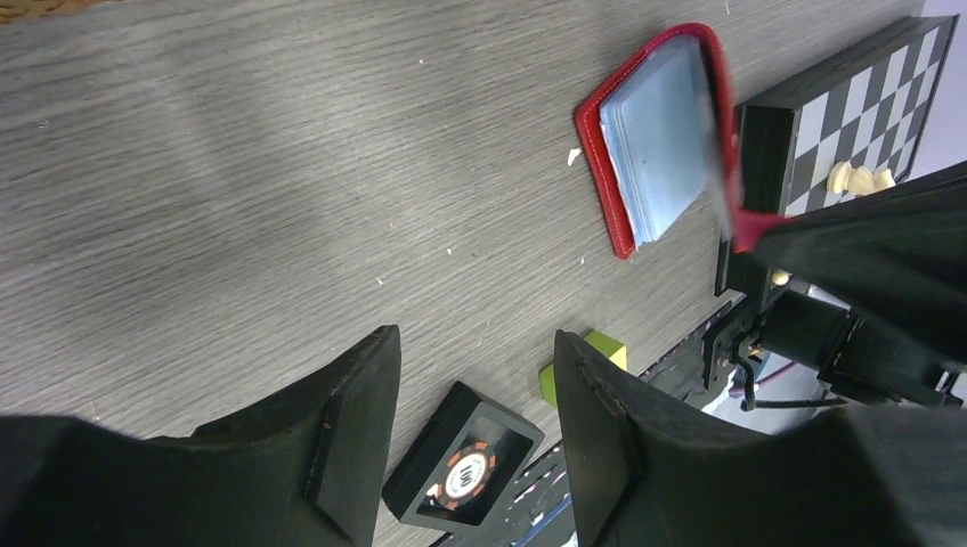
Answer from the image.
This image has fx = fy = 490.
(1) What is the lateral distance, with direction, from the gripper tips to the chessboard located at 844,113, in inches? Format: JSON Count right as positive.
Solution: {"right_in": 11}
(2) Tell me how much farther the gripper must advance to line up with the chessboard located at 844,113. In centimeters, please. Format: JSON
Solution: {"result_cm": 24}
